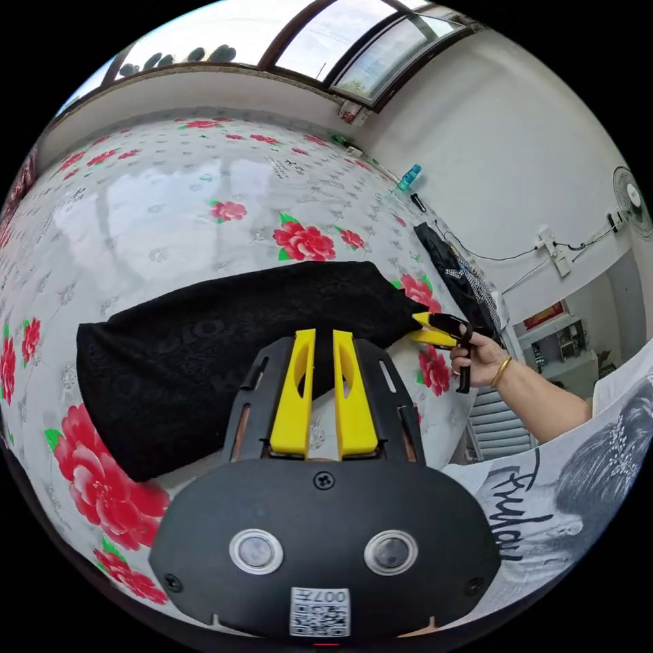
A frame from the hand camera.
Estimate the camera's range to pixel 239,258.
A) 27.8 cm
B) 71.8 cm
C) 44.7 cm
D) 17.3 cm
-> A
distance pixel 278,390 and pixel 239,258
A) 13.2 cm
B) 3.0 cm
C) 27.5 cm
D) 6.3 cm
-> C
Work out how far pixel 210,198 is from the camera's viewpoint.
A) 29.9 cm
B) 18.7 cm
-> A
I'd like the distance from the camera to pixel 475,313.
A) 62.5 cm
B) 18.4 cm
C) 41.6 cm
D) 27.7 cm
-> A
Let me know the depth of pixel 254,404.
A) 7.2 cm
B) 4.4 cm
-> A
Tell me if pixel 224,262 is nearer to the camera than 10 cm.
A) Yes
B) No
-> B
